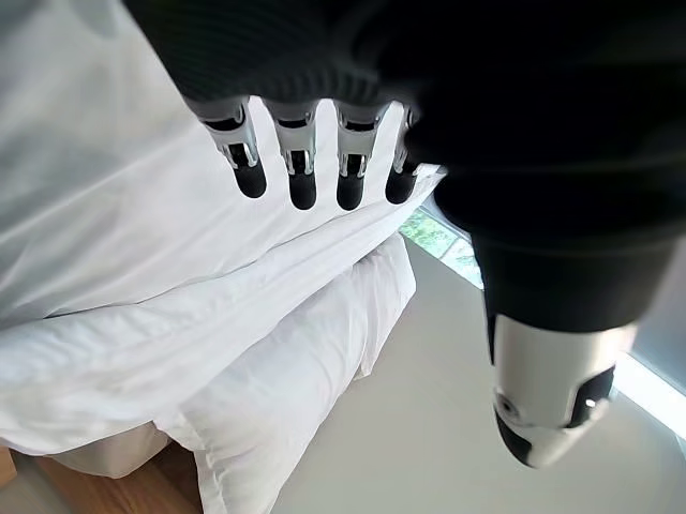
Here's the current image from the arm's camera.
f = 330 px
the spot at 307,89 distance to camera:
0.074 m
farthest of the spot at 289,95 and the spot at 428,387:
the spot at 428,387
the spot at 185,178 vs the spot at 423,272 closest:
the spot at 185,178
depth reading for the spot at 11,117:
0.162 m
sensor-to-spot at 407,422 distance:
0.951 m
